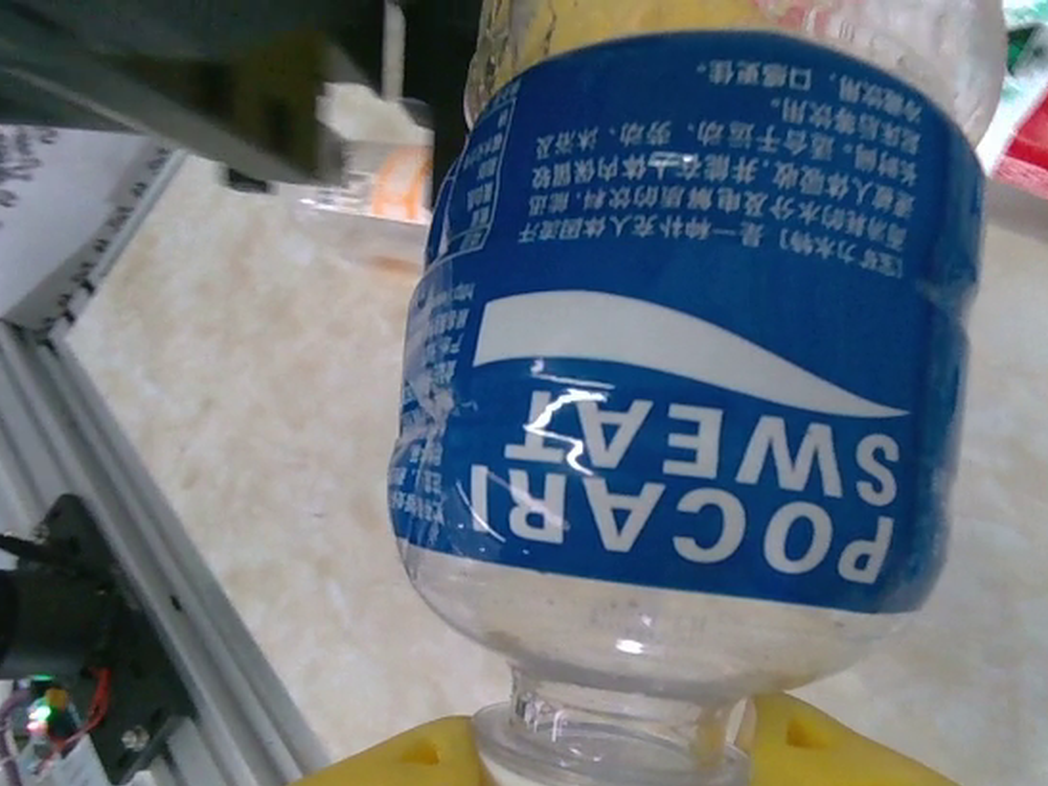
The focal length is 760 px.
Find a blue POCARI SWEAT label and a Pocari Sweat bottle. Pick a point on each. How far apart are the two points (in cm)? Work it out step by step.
Blue POCARI SWEAT label: pixel (684, 334), depth ≈ 6.8 cm
Pocari Sweat bottle: pixel (673, 470), depth ≈ 6.7 cm
Difference in the image plane ≈ 1.2 cm
Depth difference = 6.8 − 6.7 = 0.1 cm
Distance = √(difference in the image plane² + depth difference²) = √(1.2² + 0.1²) = 1.2 cm
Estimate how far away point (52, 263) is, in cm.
62.2
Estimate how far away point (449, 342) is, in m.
0.080
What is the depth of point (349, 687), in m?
0.378
